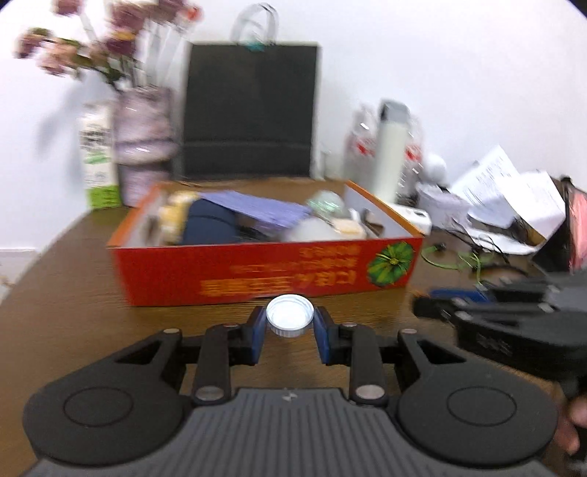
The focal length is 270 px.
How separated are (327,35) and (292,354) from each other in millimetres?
630

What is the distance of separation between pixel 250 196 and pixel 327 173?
0.664 feet

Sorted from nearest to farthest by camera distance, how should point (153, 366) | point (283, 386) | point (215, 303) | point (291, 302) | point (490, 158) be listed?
point (153, 366)
point (291, 302)
point (283, 386)
point (215, 303)
point (490, 158)

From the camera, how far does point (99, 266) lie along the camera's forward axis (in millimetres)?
305

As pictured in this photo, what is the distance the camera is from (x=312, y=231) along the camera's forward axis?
33.9 cm

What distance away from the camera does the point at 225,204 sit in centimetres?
35.1

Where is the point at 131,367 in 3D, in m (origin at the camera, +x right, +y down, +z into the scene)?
(-0.046, 0.035, 0.064)

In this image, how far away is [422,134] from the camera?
602 millimetres

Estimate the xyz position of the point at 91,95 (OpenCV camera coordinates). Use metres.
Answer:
(-0.478, -0.360, 0.450)

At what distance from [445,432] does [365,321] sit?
0.743 feet

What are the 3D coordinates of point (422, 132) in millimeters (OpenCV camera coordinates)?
(333, -290, 600)

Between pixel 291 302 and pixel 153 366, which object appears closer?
pixel 153 366

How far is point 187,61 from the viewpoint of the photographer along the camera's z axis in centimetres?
39.1

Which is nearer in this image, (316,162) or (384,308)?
(384,308)

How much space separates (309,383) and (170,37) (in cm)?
67.5

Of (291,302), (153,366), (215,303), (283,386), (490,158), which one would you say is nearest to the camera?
(153,366)

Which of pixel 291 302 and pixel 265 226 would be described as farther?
pixel 265 226

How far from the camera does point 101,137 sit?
1.393 feet

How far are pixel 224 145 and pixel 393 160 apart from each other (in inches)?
12.77

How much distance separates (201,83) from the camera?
415mm

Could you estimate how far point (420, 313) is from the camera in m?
0.19

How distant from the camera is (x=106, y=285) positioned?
272 millimetres

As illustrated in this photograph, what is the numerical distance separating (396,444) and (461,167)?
0.83 metres
